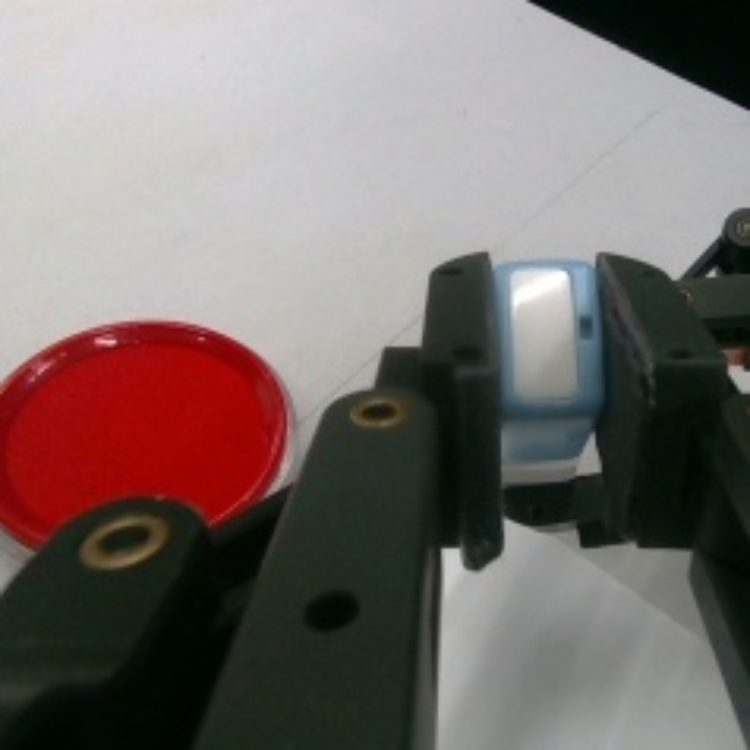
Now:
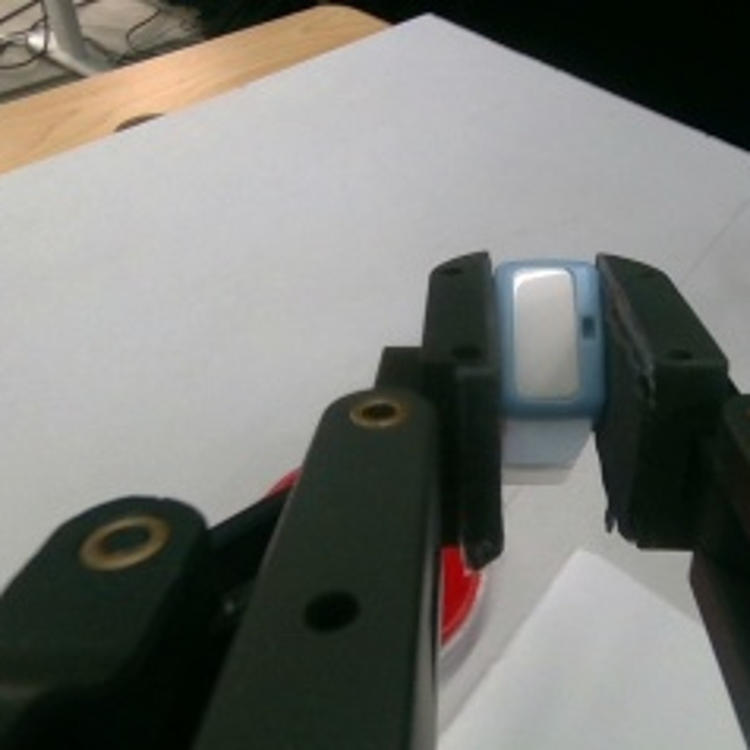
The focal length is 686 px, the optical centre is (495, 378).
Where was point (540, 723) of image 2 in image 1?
hidden
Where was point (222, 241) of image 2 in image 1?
[46, 98]
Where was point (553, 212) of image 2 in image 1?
[441, 104]
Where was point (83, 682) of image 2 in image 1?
on the gripper
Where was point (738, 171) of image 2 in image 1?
[649, 84]
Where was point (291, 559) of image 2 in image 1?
on the gripper
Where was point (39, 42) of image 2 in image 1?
out of view
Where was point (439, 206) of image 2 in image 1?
[313, 86]
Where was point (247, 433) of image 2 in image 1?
[42, 297]
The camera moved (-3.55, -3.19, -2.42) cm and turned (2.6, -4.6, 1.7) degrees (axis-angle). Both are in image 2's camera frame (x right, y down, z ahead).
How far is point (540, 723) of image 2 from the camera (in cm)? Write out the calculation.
Match in image 1: hidden, so can't triangulate
Estimated depth ≈ 20.1 cm
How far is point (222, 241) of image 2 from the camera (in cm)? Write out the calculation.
Match in image 1: (46, 98)
Lens distortion: small
Corrected for the turn = (46, 98) rotated by (-2.6, 4.6, -1.7) degrees = (120, 158)
Parallax in x = 120 - 222 = -102 px
Pixels from centre = 120 - 495 = -375 px
Depth = (focal length × move right - pixels from centre × move ahead) / parallax = (686 × (-3.55) - (-375) × (-2.42)) / (-102) = (-2435.3 - 907.5) / (-102) = -3342.8 / (-102) = 32.8 cm
